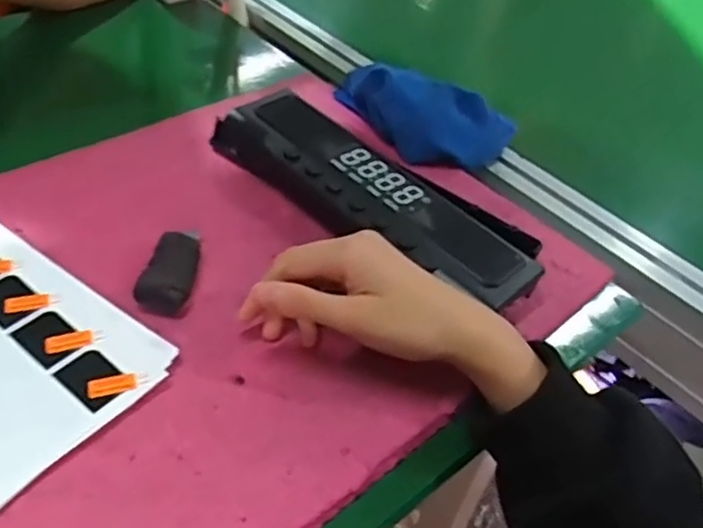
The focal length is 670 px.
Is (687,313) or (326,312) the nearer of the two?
(326,312)

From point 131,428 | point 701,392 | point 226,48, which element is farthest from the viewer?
point 226,48

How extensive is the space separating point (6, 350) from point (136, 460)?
0.097m

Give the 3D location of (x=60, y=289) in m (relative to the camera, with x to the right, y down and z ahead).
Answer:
(-0.168, 0.015, 0.381)

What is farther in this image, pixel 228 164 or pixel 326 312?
pixel 228 164

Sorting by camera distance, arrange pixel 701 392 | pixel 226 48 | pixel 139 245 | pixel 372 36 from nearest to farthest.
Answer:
pixel 139 245
pixel 701 392
pixel 226 48
pixel 372 36

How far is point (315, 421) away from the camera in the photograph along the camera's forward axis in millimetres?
348

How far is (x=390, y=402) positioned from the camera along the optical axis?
36.4 centimetres

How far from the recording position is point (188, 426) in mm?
337

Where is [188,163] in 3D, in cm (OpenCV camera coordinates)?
(-11.9, -7.3, 48.2)

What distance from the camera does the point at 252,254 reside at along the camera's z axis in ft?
1.412

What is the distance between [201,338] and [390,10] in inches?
68.10

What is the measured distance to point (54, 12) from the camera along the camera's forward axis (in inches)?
25.50

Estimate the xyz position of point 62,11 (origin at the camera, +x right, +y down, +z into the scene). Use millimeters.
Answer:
(-283, -247, 646)

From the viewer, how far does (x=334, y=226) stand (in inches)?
17.65

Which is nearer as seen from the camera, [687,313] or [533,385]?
[533,385]

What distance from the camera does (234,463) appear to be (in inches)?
12.86

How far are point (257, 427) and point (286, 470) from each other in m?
0.029

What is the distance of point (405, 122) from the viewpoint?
0.513 metres

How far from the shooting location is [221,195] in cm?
46.5

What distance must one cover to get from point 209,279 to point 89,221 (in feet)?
0.313

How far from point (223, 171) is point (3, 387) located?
212 mm

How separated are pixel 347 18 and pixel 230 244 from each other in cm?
173.2
